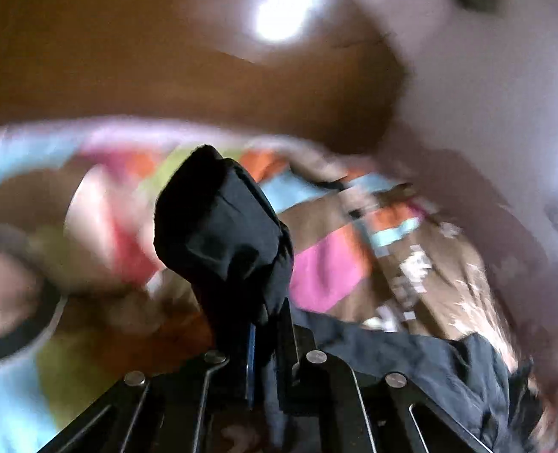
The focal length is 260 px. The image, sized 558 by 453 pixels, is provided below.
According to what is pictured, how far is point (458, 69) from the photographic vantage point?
0.86 meters

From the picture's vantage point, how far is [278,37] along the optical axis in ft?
1.53

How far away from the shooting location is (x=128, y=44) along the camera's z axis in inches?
11.27

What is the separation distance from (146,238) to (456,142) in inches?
50.59

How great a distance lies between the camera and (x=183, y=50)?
1.189 feet

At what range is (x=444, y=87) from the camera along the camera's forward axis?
94.5 centimetres

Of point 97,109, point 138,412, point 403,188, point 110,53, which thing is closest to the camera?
point 138,412

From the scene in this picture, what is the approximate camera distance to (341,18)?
0.52m

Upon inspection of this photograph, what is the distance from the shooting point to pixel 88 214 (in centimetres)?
16.7

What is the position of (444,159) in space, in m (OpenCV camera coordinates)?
(0.789, -0.319, 1.030)

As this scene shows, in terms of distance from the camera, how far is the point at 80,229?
0.512ft

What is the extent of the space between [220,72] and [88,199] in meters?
0.40

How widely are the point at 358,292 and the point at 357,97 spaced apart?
0.75 meters

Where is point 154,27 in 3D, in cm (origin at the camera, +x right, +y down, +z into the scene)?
(-19.4, -32.6, 29.6)

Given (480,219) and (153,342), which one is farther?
(480,219)

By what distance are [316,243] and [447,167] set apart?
1.04m

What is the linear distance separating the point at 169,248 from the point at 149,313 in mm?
124

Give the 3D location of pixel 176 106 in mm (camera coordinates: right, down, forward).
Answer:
(-193, -233, 434)

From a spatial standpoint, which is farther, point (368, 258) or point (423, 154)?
point (423, 154)

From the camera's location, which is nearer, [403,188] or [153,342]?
[153,342]

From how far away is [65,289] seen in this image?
130 mm

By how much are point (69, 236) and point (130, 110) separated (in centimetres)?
32.9

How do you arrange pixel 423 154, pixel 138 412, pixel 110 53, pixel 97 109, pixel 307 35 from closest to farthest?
pixel 138 412, pixel 110 53, pixel 97 109, pixel 307 35, pixel 423 154
